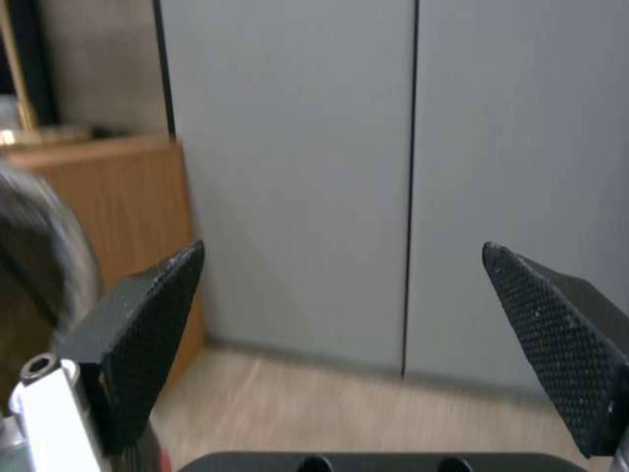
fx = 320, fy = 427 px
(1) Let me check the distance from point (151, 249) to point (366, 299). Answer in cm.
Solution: Approximately 48.3 centimeters.
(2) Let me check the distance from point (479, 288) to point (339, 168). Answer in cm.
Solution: Approximately 32.4 centimeters.
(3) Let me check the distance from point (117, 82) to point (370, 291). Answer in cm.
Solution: Approximately 71.9 centimeters.
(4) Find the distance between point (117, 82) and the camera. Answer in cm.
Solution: Approximately 78.0 centimeters.
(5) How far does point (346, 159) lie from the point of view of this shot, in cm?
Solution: Approximately 64.0 centimeters.
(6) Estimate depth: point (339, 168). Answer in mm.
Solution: Approximately 648 millimeters.
